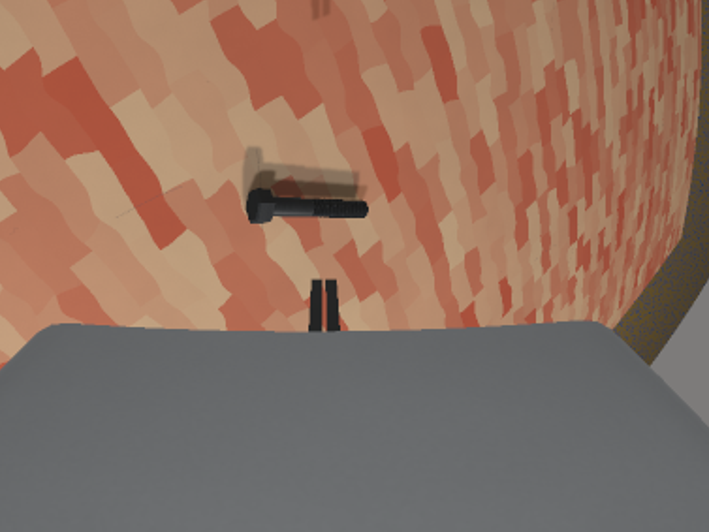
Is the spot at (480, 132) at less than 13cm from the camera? no
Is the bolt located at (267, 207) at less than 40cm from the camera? yes
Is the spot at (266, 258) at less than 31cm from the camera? yes
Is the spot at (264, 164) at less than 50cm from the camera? yes
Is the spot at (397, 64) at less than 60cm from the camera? yes
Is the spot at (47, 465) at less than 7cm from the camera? yes
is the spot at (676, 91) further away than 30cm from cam yes
